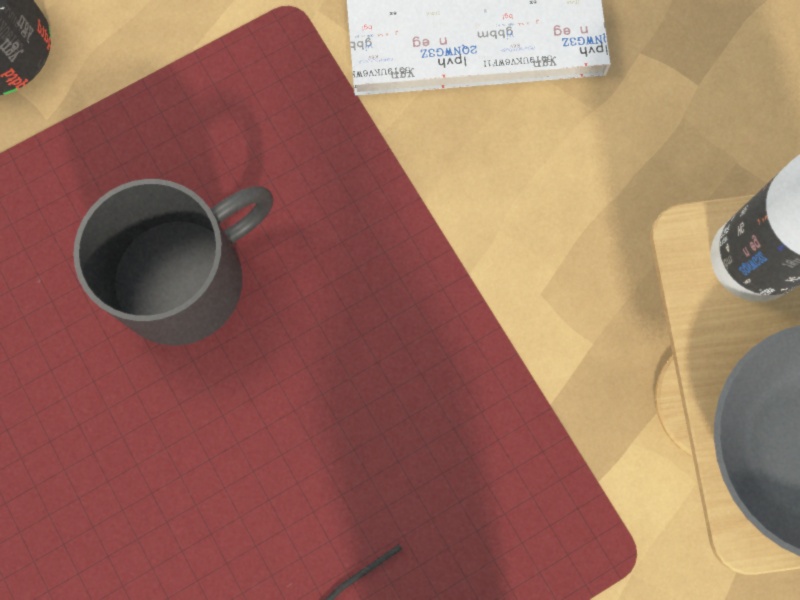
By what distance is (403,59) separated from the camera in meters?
0.648

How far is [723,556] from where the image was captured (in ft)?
1.556

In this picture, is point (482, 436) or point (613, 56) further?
point (613, 56)

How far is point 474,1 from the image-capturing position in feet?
2.155

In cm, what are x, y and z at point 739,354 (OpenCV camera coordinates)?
(17.1, 2.7, 49.6)

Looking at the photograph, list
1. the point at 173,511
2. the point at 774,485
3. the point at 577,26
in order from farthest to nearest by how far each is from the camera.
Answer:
the point at 577,26
the point at 173,511
the point at 774,485

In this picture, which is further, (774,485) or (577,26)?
(577,26)

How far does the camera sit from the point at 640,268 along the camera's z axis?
63.4 centimetres

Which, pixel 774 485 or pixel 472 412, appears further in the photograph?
pixel 472 412

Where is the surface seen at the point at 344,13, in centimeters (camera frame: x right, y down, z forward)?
(-3.8, -19.6, 67.5)

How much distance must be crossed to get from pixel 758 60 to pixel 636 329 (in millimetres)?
207

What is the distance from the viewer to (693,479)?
1.980 feet

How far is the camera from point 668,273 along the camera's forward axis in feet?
1.660

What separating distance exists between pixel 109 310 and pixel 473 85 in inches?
11.09

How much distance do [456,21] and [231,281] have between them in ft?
0.754

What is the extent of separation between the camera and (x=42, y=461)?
607mm

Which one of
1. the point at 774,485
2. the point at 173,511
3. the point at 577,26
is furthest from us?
the point at 577,26

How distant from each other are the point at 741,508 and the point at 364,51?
37.2cm

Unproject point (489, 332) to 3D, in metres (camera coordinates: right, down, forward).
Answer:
(0.057, 0.021, 0.624)

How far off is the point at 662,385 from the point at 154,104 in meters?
0.378

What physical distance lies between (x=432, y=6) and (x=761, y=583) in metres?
0.419

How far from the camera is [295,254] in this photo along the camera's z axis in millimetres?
636

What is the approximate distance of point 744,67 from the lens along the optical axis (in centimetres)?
66.5
